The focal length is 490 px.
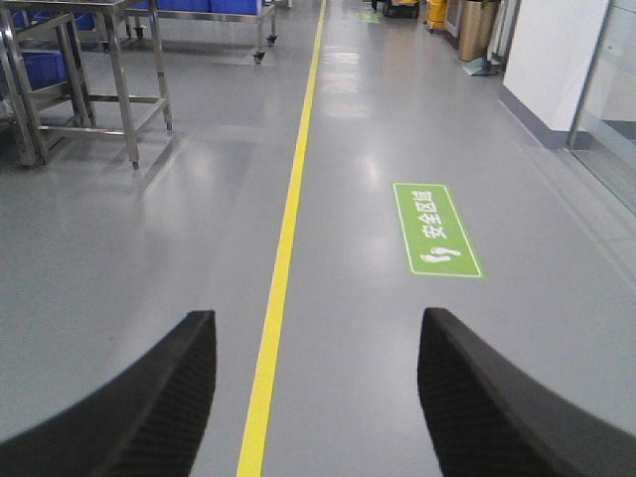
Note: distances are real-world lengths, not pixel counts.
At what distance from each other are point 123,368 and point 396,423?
774 millimetres

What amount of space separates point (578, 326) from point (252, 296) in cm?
109.5

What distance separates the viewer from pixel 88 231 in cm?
201.5

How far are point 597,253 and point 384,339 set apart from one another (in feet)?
3.529

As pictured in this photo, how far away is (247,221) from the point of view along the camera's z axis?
213.4 cm

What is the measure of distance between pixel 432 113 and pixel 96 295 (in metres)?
2.581

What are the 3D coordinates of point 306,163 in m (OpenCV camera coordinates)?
(-0.054, -0.321, 2.670)

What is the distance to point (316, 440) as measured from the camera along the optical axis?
123.4 centimetres

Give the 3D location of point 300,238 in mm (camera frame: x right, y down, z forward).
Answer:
(-66, 69, 2027)

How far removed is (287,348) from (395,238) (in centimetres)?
77.0

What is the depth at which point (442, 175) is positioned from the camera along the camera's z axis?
2603 mm

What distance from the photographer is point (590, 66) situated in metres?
2.753

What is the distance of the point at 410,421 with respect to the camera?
1295mm

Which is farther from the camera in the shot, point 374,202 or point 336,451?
point 374,202

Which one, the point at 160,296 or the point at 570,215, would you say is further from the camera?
the point at 570,215

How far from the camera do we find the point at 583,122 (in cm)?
283.4

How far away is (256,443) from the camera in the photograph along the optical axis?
1.221 meters

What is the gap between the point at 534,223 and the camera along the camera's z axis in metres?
2.215

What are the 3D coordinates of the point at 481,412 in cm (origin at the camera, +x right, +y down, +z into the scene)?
(2.8, 3.3, 8.5)

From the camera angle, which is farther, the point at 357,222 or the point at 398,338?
the point at 357,222

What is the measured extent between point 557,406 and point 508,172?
110.07 inches

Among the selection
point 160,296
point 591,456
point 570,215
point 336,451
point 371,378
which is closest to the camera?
point 591,456

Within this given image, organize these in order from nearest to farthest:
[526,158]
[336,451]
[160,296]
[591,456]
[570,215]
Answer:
[591,456] < [336,451] < [160,296] < [570,215] < [526,158]
